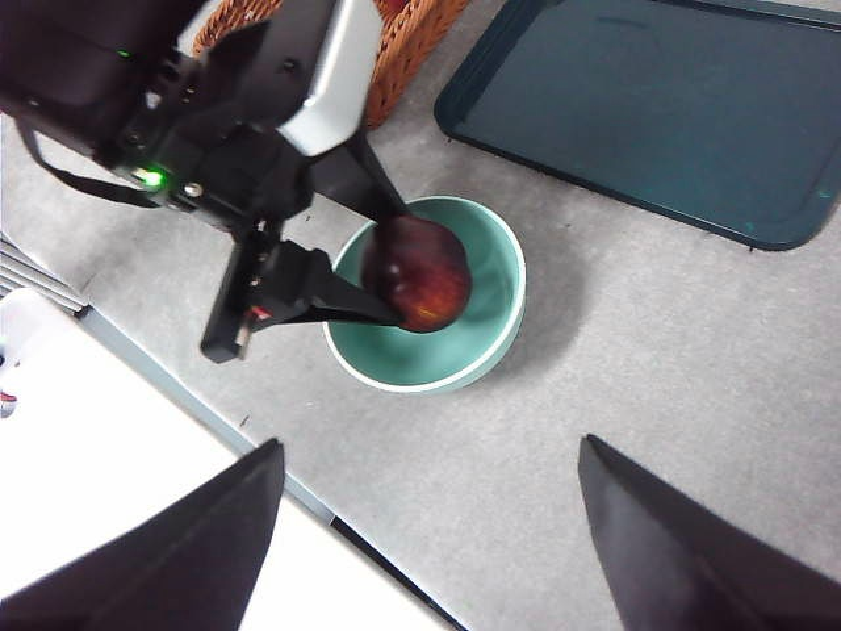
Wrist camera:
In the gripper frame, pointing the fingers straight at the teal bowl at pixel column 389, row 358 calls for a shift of 2.5cm left and 8.1cm down.
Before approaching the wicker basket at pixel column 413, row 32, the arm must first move 1.2cm left and 10.5cm up.
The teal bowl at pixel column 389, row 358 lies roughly 23.3cm from the fingertips.
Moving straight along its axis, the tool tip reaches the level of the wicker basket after 35.1cm.
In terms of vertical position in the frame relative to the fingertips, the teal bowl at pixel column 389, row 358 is further up.
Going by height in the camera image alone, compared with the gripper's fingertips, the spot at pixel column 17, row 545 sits lower.
